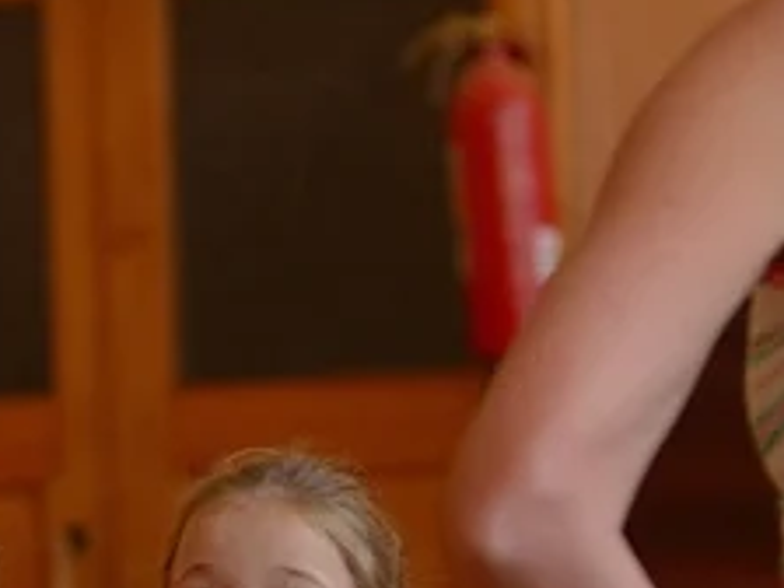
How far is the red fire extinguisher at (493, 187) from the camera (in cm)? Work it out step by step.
Opposite edges: (433, 23), (506, 351)
Physical size ≈ 37.9 cm
Size in the image = √((506 − 433)² + (351 − 23)²) = 336 px
Focal length ≈ 6870 px
Depth = focal length × physical size ÷ size in the image = 6870 × 37.9 ÷ 336 = 774.9 cm
